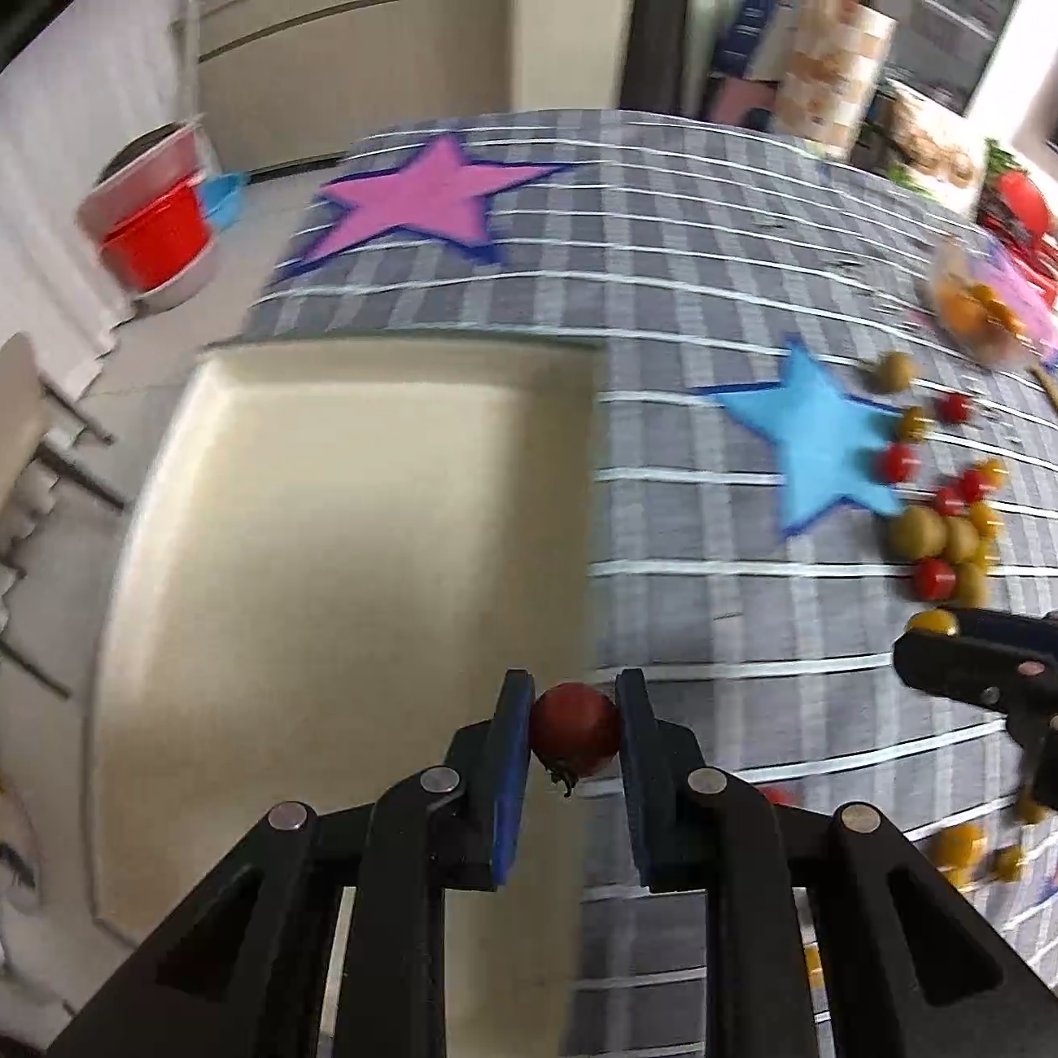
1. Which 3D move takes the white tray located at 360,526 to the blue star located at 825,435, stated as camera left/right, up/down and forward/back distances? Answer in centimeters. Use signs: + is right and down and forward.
(22.0, -5.0, 3.5)
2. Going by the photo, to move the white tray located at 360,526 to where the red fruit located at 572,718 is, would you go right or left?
right
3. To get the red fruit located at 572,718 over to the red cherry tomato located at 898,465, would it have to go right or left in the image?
right
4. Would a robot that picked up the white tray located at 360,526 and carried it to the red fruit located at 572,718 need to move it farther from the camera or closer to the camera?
closer
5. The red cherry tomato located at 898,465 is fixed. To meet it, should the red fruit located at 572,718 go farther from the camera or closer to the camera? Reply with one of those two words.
farther
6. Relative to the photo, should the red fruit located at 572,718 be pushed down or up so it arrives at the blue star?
up
